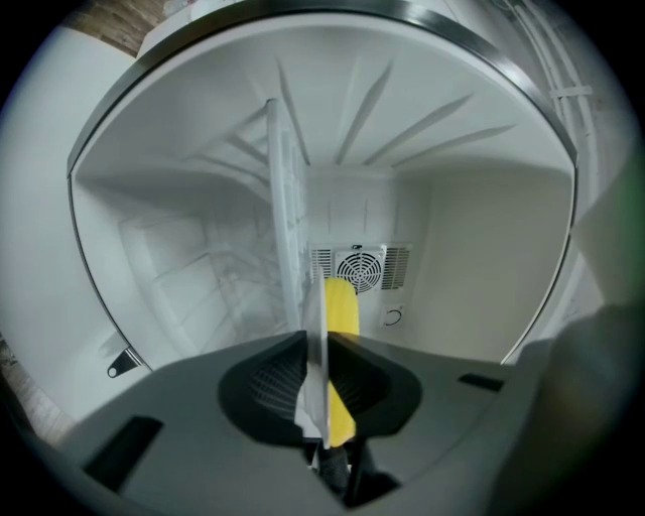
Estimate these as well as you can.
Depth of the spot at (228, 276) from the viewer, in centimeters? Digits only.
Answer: 25.5
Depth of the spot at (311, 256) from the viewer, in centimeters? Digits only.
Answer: 25.8
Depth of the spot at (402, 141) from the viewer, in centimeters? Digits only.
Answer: 9.4
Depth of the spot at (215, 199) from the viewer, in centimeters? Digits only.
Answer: 20.6
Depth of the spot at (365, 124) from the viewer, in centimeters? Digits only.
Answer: 7.5
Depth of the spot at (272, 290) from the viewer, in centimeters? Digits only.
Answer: 28.2
